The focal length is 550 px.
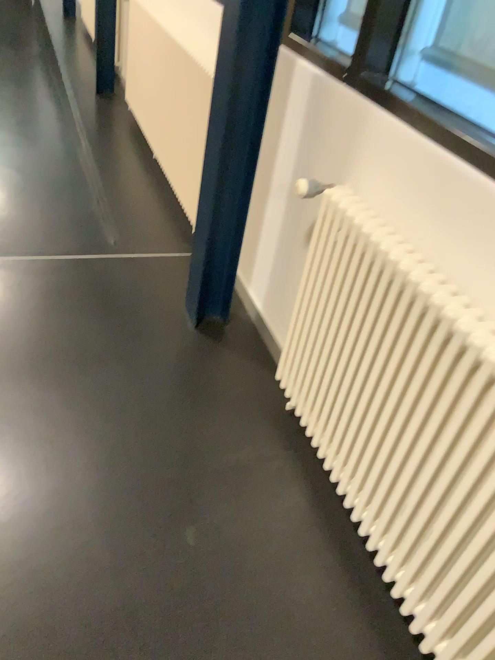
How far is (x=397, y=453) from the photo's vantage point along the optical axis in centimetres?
138

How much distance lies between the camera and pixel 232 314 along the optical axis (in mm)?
2467

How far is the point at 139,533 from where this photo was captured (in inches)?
60.2

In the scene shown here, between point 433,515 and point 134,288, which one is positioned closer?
point 433,515

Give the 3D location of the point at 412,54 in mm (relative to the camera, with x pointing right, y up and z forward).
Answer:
(497, 805, 1640)

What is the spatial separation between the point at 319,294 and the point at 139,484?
2.63 feet

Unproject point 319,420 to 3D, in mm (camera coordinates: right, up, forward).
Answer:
(236, -314, 1771)

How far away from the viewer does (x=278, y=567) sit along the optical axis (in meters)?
1.52

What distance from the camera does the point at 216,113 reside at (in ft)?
6.36

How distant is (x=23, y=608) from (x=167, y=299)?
4.58 feet

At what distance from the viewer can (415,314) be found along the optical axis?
127 cm

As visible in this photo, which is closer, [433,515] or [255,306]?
[433,515]

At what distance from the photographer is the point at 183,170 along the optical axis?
3.06 m

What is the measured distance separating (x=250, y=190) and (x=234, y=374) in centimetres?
75

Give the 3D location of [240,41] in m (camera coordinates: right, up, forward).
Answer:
(-0.02, 0.90, 1.76)

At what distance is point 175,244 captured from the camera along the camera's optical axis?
2.83 meters

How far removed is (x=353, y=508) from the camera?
1.63m

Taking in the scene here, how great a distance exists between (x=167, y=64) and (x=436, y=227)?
2.54 meters

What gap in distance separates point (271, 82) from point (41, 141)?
2.51m

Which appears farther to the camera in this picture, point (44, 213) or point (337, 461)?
point (44, 213)

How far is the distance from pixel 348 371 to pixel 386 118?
706 mm

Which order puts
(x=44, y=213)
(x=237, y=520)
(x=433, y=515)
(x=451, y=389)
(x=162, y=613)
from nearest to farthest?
(x=451, y=389), (x=433, y=515), (x=162, y=613), (x=237, y=520), (x=44, y=213)

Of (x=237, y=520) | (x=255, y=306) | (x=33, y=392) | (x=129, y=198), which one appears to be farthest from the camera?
(x=129, y=198)
